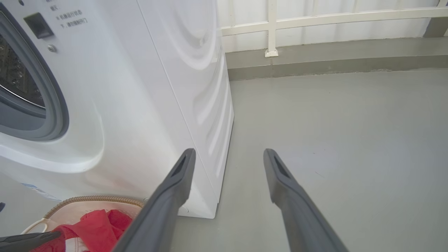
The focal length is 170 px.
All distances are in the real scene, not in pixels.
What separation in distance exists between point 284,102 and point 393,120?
0.376 meters

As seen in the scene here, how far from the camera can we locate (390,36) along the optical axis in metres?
0.878

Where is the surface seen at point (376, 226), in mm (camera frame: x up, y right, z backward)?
(-213, 326, -351)

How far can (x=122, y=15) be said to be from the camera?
142mm

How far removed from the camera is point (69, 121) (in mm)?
254

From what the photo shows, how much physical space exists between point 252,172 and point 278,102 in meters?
0.377

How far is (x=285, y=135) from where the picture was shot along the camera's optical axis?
1.959 ft

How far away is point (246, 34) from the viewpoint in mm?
898

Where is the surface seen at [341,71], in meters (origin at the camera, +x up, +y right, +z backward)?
(0.284, 0.588, -0.839)

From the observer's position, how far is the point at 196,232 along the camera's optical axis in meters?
0.404

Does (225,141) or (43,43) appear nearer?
(43,43)

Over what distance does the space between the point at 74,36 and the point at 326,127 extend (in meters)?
0.672

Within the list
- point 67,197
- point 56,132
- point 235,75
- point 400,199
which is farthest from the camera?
point 235,75

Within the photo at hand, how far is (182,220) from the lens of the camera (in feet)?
1.405

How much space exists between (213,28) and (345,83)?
2.301 feet

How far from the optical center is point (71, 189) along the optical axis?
39.7 centimetres

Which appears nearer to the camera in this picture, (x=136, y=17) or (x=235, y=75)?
(x=136, y=17)

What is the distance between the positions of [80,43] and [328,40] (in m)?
1.137

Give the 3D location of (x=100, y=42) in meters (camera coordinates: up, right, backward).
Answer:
(0.074, -0.107, -0.140)

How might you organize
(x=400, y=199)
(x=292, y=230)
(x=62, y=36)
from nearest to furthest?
(x=292, y=230)
(x=62, y=36)
(x=400, y=199)

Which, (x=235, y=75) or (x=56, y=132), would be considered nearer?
(x=56, y=132)

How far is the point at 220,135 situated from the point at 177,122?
0.798ft

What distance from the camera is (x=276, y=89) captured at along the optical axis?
81.9cm
